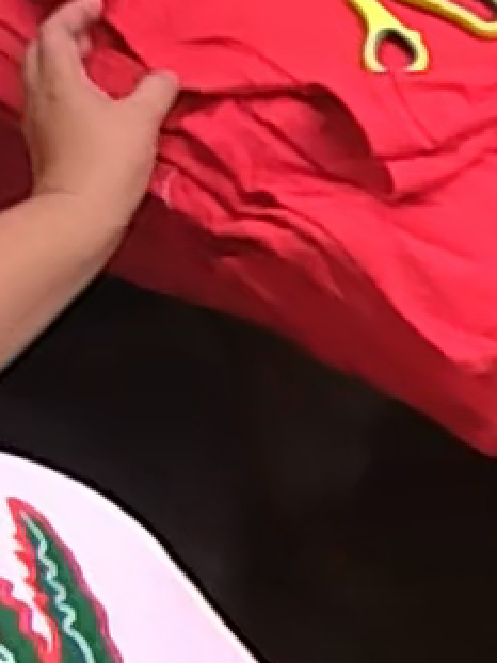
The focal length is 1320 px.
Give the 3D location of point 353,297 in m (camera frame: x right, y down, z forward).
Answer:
(0.056, -0.018, 0.712)

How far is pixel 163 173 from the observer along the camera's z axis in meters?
0.764

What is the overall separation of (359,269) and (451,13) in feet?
0.659

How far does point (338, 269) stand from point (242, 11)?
20.0 cm

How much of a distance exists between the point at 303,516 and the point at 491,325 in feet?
3.234

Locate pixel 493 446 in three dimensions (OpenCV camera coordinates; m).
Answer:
(0.136, 0.063, 0.738)

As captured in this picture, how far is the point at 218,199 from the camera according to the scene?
75.5 cm

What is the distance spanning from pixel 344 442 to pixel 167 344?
0.255 meters

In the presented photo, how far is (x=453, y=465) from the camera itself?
1568 mm

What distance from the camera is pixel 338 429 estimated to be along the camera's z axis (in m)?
1.641

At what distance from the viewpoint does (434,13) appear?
2.629 ft

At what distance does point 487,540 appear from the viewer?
155.2 cm

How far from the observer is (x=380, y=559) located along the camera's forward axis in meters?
1.605

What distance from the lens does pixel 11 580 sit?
1.070ft

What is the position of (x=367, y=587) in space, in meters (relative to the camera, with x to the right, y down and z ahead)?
(0.143, 0.300, 1.605)

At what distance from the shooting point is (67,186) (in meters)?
0.702

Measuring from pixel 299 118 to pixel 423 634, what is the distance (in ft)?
3.157
